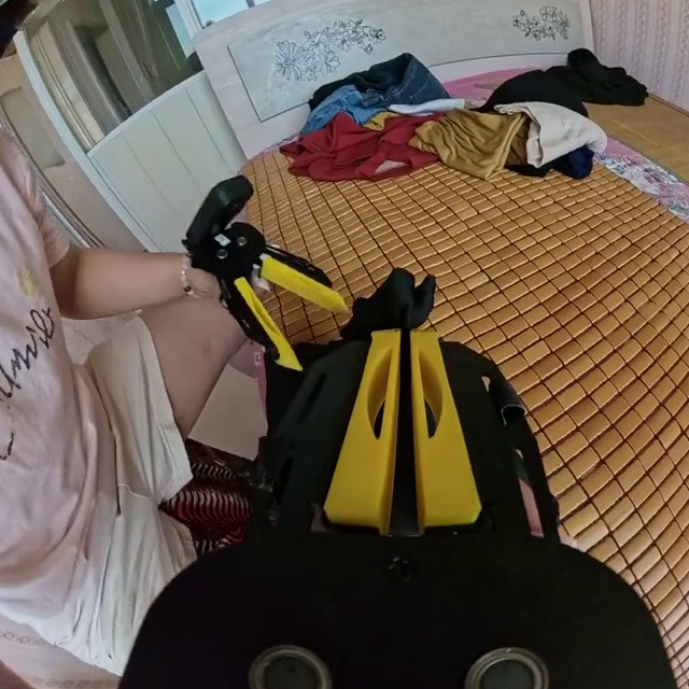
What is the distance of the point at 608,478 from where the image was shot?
191 millimetres

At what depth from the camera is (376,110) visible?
0.58 meters

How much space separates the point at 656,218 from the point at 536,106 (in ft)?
1.02

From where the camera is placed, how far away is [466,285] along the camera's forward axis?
0.35m

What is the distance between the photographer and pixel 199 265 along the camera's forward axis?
286 mm

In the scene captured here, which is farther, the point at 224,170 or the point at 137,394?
the point at 224,170

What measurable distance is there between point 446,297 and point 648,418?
0.897 ft

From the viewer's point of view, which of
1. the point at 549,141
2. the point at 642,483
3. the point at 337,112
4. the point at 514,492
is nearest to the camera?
the point at 514,492

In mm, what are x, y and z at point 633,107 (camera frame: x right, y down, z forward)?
(922, -807, 485)

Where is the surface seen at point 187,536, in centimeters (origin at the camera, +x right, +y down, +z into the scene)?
(-20.1, 23.1, 30.7)

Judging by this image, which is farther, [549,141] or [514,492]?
[549,141]

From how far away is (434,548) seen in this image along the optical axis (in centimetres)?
4.7

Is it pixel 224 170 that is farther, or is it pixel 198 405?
pixel 224 170

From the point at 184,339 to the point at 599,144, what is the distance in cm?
83.8

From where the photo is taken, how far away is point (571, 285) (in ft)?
0.99

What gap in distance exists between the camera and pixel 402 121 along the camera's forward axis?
1.961 feet

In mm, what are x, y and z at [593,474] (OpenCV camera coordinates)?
(222, 125, 199)

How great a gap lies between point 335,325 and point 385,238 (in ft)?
0.53

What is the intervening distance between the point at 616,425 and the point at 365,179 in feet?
1.93

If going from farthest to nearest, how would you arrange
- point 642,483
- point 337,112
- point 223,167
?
point 223,167 → point 337,112 → point 642,483

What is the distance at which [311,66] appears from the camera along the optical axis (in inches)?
27.50

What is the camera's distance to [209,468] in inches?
17.90

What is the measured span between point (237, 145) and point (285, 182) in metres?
0.51
